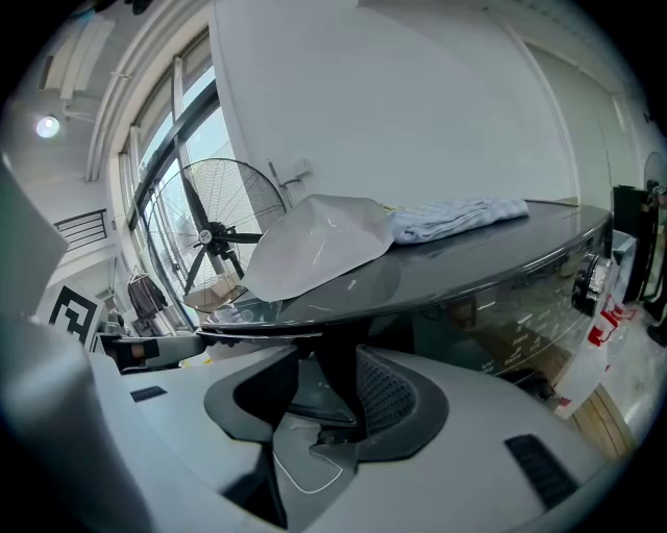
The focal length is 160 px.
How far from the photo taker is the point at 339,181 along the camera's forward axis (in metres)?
0.737

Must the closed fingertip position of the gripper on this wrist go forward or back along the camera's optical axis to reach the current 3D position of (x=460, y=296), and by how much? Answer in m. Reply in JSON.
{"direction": "back", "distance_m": 0.025}

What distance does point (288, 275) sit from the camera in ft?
0.474

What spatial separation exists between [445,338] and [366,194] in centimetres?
77.3

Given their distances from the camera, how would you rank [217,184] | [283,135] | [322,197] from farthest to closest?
[283,135], [217,184], [322,197]

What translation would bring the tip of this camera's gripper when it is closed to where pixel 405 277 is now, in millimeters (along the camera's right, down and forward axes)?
(68, -45, 11)

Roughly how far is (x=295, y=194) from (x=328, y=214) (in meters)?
0.746

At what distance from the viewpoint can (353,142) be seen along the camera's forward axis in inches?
25.68

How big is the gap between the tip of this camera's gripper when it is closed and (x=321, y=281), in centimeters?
6.2

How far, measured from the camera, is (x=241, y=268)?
80.0 centimetres

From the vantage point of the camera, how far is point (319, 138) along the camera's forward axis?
0.674 m

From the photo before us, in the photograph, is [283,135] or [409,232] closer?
[409,232]

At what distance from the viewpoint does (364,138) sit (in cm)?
63.6

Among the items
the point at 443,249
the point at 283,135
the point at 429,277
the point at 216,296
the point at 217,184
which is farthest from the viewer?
the point at 216,296

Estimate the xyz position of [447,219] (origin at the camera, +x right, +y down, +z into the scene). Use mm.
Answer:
(139, -57, 155)

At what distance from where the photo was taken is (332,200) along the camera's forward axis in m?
0.161

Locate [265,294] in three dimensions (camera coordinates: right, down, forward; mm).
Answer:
(-61, 25, 142)

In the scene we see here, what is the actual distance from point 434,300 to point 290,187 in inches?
34.56

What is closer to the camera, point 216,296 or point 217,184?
point 217,184

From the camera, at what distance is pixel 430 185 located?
0.648 metres

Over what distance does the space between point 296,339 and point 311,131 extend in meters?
0.950

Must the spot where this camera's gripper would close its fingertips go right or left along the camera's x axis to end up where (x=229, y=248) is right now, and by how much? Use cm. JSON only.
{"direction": "left", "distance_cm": 49.6}

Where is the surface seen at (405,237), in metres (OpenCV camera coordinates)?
(0.089, -0.035, 0.172)

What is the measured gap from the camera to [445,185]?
63.0cm

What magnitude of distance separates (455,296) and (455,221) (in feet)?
0.391

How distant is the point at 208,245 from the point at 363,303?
2.586ft
